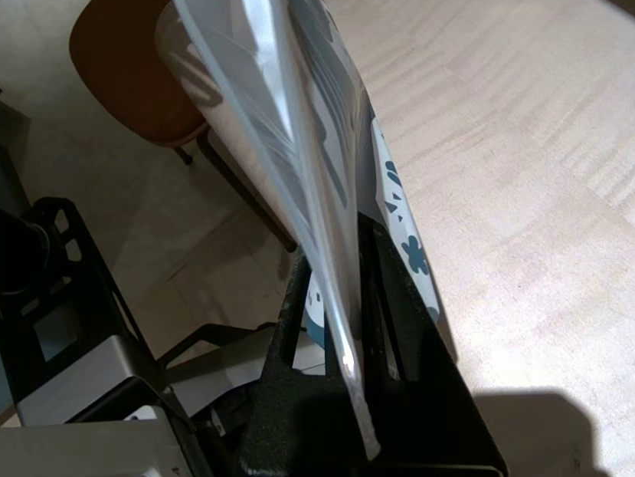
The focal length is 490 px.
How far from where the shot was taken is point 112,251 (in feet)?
4.48

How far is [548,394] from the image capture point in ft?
0.71

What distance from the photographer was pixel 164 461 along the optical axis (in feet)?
1.45

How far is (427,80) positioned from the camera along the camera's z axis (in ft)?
0.93

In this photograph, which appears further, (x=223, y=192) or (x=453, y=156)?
(x=223, y=192)

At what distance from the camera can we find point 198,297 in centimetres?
121.0

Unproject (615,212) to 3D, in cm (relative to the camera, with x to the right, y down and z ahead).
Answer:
(13.8, -1.2, 23.1)

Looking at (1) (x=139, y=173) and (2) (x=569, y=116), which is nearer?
(2) (x=569, y=116)

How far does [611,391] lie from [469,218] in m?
0.10

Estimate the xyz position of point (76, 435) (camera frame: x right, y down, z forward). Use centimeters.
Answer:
(-18.2, 14.8, 36.2)

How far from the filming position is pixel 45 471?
1.028ft

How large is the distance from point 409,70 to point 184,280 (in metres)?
1.05

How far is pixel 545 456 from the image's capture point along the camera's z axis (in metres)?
0.21

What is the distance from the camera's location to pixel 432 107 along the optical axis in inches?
10.94

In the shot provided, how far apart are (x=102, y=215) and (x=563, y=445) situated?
4.676ft

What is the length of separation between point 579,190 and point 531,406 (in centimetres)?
10.4

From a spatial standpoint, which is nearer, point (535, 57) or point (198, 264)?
point (535, 57)
